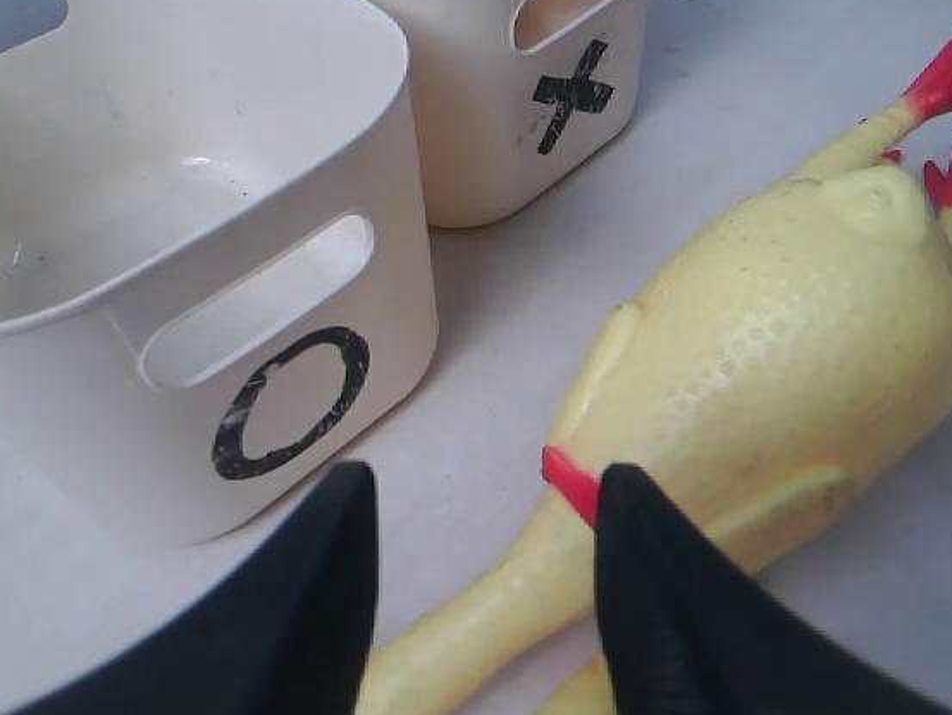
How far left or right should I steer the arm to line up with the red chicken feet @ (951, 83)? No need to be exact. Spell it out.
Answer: Six inches right.
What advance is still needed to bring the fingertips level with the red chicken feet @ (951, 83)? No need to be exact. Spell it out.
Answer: Eight inches.
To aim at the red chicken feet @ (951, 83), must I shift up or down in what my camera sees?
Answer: Up.
